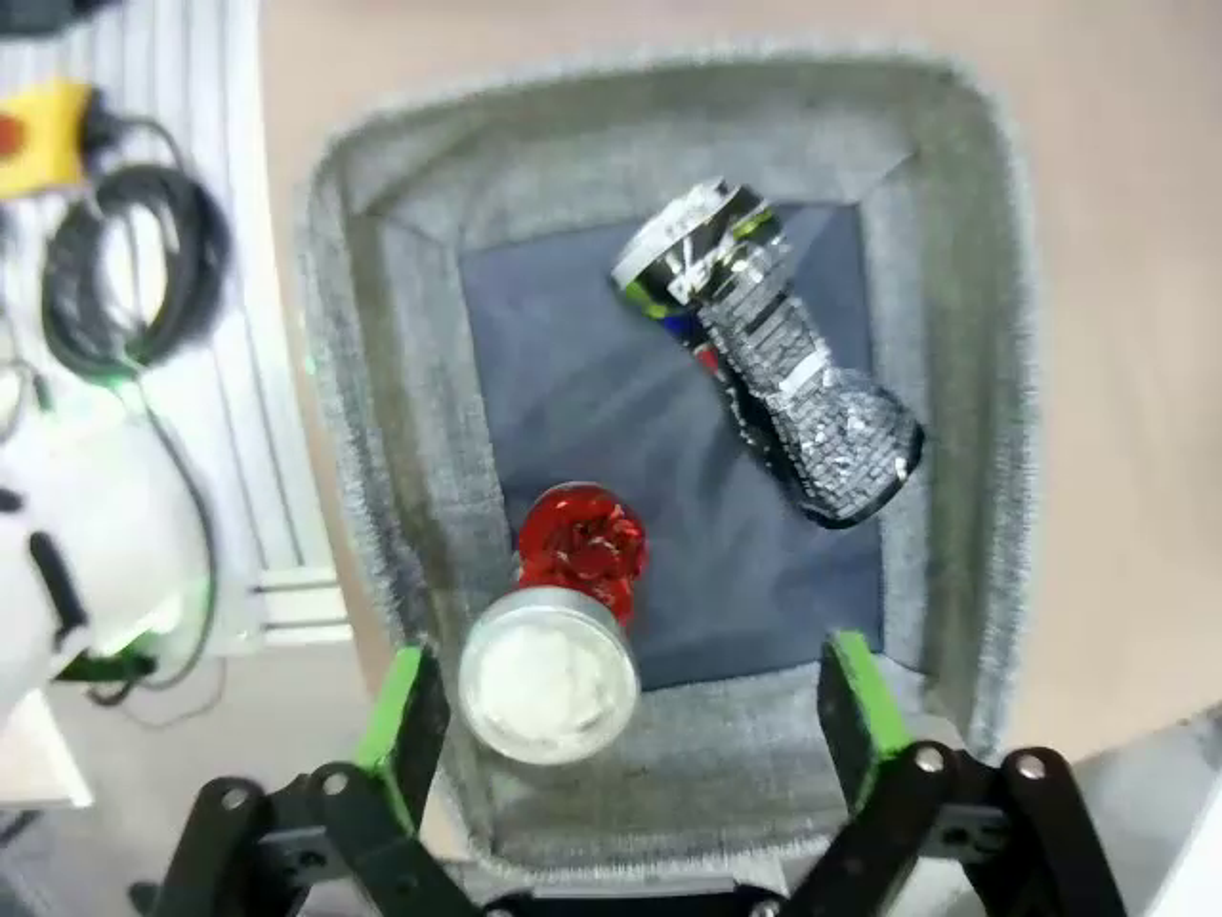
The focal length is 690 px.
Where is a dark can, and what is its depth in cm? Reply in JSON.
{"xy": [772, 354], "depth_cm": 23.9}
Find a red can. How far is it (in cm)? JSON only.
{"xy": [571, 621], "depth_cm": 16.9}
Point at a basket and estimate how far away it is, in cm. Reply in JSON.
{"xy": [967, 381], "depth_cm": 23.9}
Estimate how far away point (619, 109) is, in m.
0.219
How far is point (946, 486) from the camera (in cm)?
26.8
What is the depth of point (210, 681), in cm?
128.7
